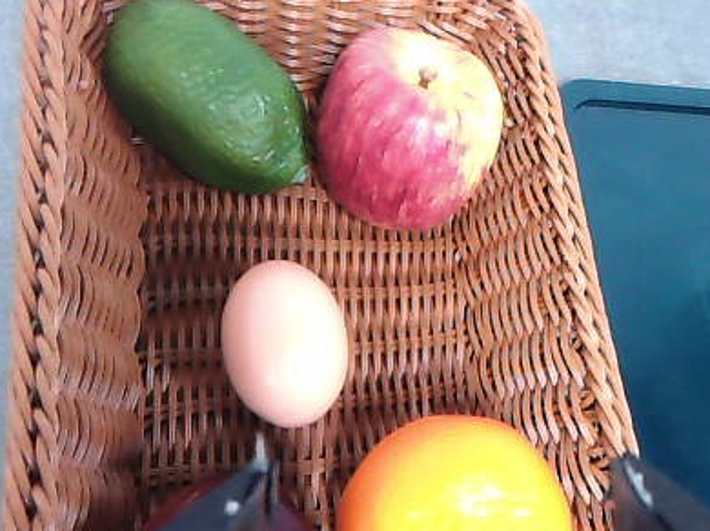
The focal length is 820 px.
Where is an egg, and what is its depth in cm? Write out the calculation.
Location: (284, 328)
Edge pixels: (285, 260), (285, 426)
Apparent size = 426 - 260 = 166 px
Real size ≈ 5.9 cm
Distance = focal length · real size / apparent size = 820 · 5.9 / 166 = 29.1 cm
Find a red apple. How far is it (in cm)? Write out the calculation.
Location: (414, 111)
Edge pixels: (373, 222), (440, 39)
Apparent size = √((440 - 373)² + (222 - 39)²) = 195 px
Real size ≈ 7.5 cm
Distance = focal length · real size / apparent size = 820 · 7.5 / 195 = 31.5 cm
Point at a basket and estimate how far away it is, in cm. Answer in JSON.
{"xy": [474, 315], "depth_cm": 34.9}
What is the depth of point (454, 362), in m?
0.34
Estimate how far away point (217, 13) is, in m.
0.30
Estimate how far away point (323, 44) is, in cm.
35.7
